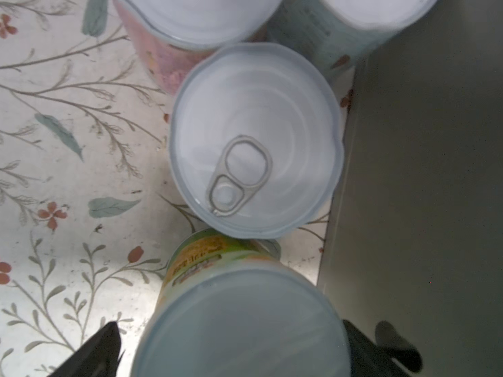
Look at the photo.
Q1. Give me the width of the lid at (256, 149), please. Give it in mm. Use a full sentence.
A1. A grasp on the lid at (256, 149) requires a jaw opening of about 74 mm.

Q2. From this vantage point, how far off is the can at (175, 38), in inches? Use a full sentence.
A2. The camera sees the can at (175, 38) at a depth of 3.6 in.

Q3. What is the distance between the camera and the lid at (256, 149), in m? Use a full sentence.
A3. Measured from the camera, the lid at (256, 149) is 0.096 m away.

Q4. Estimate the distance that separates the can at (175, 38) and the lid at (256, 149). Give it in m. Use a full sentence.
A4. distance from the can at (175, 38) to the lid at (256, 149) is roughly 0.052 m

